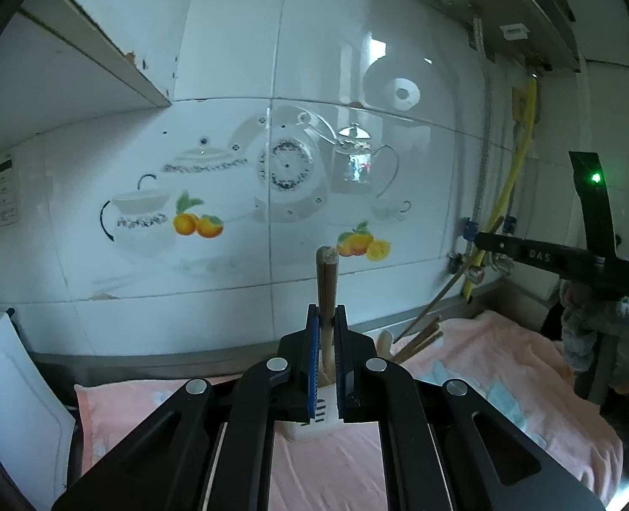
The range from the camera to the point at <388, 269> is 44.7 cm.
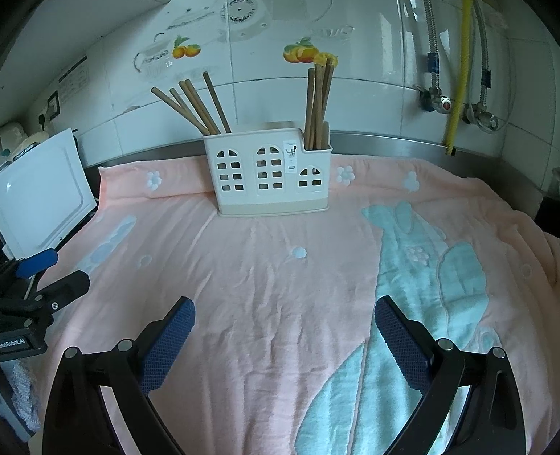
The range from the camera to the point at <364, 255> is 28.5 cm.
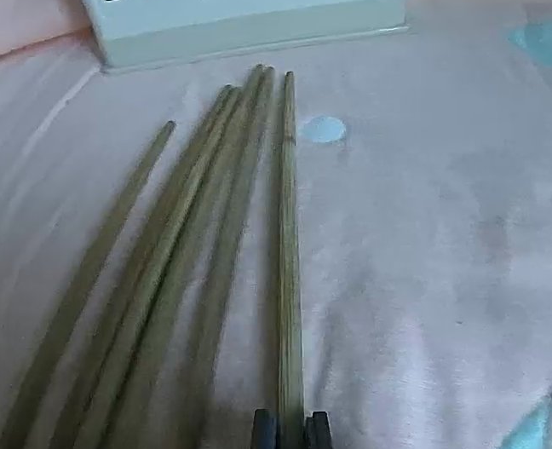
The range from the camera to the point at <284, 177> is 20.2 cm.
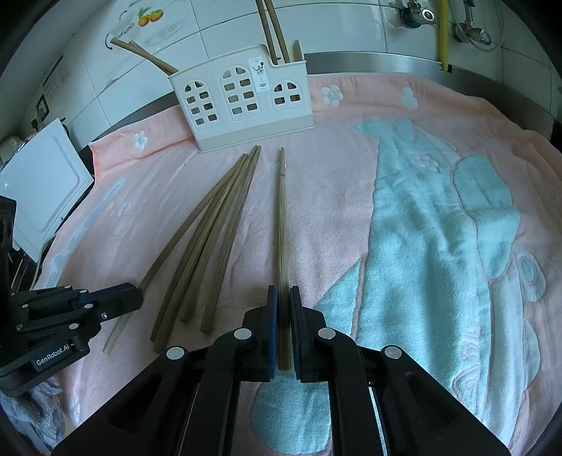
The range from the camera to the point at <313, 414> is 8.1 cm.
